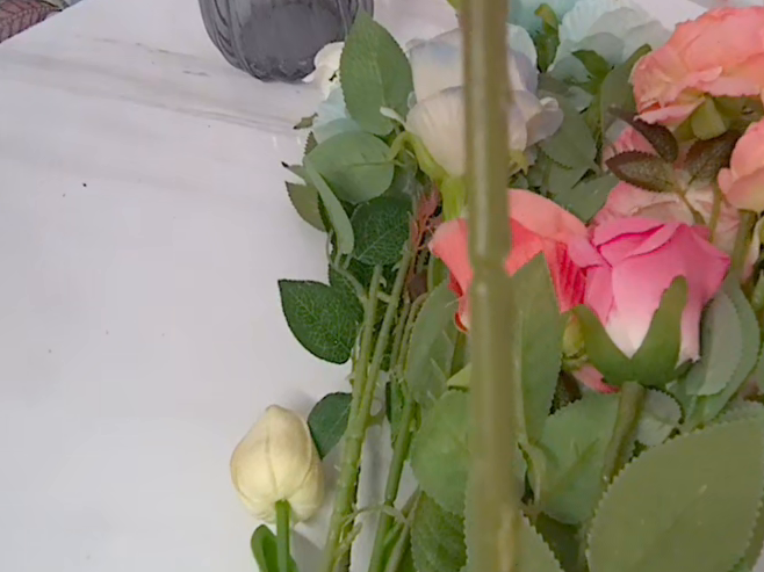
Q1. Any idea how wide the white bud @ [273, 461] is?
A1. 0.034 m

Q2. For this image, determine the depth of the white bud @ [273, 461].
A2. 0.296 m

